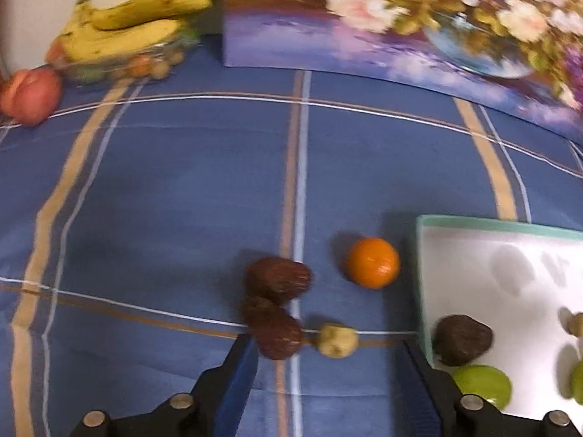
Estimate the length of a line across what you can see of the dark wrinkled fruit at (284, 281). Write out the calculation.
Physical size ≈ 4.1 cm
Edges: (246, 270), (307, 289)
Size in pixels = √((307 − 246)² + (289 − 270)²) = 64 px
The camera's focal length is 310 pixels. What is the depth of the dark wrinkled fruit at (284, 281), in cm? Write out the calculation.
Depth = focal length × physical size / size in pixels = 310 × 4.1 / 64 = 19.9 cm
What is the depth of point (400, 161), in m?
0.277
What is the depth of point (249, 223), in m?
0.232
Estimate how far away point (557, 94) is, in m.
0.314
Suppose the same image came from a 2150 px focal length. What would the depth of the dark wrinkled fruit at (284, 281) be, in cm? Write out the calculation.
Depth = focal length × physical size / size in pixels = 2150 × 4.1 / 64 = 137.7 cm
